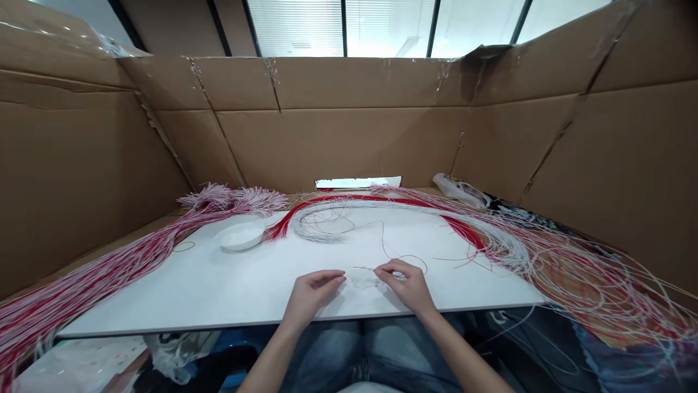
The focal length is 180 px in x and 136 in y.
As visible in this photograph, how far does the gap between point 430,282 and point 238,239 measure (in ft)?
1.575

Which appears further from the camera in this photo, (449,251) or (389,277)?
(449,251)

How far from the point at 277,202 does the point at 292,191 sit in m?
0.140

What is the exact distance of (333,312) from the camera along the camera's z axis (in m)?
0.305

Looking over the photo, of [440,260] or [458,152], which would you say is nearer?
[440,260]

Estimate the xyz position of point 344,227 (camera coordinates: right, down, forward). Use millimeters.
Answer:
(-34, 136, 547)

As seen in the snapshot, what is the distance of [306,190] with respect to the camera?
2.716ft

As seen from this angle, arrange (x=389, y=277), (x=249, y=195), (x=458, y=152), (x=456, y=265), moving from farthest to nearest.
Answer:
(x=458, y=152), (x=249, y=195), (x=456, y=265), (x=389, y=277)

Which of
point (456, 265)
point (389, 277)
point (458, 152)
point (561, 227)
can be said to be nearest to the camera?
point (389, 277)

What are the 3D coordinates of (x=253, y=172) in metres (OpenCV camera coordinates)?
(-0.438, -0.124, 0.758)

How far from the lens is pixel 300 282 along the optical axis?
303 millimetres

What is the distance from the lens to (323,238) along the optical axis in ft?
1.618

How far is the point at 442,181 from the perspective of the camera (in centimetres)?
77.1

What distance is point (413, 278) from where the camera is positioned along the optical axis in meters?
0.289

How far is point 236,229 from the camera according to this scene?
0.528 meters

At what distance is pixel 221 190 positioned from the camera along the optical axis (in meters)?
0.674

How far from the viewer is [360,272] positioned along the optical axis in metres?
0.381

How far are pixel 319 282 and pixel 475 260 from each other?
0.358 meters

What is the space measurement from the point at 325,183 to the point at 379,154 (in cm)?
29.8

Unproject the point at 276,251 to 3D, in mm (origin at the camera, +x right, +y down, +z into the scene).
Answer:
(-200, 195, 450)

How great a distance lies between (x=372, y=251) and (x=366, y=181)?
511 millimetres

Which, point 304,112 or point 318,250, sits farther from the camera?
point 304,112

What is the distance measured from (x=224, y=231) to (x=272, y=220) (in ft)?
0.443
